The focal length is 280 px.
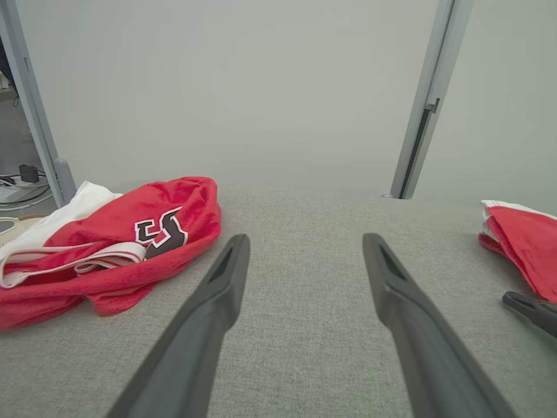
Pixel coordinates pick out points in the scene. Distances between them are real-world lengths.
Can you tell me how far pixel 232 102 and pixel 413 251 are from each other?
0.590 metres

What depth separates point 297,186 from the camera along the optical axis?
80.6 cm

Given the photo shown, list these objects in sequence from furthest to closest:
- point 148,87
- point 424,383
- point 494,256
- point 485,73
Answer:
point 148,87
point 485,73
point 494,256
point 424,383

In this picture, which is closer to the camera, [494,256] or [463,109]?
[494,256]

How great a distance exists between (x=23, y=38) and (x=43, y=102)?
152 millimetres

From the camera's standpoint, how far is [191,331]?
0.223 ft

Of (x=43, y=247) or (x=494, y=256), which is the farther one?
(x=494, y=256)

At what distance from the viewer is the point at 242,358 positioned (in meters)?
0.200

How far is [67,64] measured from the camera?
29.58 inches

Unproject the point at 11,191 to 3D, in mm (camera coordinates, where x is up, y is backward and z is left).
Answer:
(69, -1190, 1042)

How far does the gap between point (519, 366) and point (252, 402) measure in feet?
0.655

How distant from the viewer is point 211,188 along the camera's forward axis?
12.50 inches

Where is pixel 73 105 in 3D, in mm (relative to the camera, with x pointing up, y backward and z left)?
(272, -801, 537)

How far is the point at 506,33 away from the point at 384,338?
2.315 feet

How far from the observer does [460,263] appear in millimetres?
289

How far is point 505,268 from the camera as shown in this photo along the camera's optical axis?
0.281 m

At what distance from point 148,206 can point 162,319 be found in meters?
0.113

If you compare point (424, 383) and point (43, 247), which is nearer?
point (424, 383)

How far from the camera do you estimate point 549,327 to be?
0.646ft

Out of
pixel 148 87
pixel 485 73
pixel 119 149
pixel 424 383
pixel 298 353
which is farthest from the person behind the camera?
pixel 119 149

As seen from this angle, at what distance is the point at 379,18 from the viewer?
0.596m

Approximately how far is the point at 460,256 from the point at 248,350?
255 millimetres

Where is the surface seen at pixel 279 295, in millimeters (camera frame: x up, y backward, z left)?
(-76, -249, 0)
